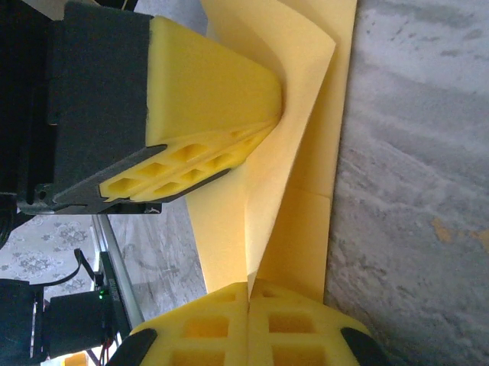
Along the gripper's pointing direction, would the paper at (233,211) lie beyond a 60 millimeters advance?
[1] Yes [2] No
2
